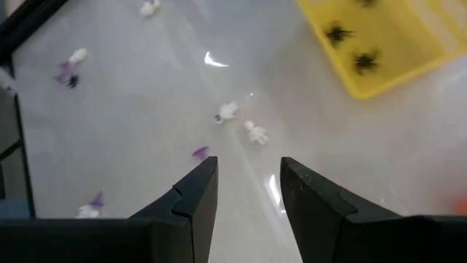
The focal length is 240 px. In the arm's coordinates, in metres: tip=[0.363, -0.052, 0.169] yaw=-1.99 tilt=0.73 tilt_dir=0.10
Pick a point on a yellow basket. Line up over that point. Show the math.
Yellow basket: pixel (390, 39)
Going straight down, the gripper lands at: (307, 185)
Error right in the picture: about 0.097 m
Error up in the picture: about 0.146 m
Picture right, in the arm's axes = (cos(yaw), sin(yaw)) = (cos(-1.99), sin(-1.99)) = (-0.407, -0.913)
Picture up, in the arm's axes = (-sin(yaw), cos(yaw)) = (0.913, -0.407)
Move = error right * picture right + error up * picture up = 0.097 * (-0.407, -0.913) + 0.146 * (0.913, -0.407) = (0.094, -0.148) m
New position = tip + move = (0.363, -0.052) + (0.094, -0.148) = (0.457, -0.200) m
Distance to move = sqrt(0.094^2 + (-0.148)^2) = 0.175 m
Lined up already (within 0.02 m)? 0.175 >= 0.02, so no
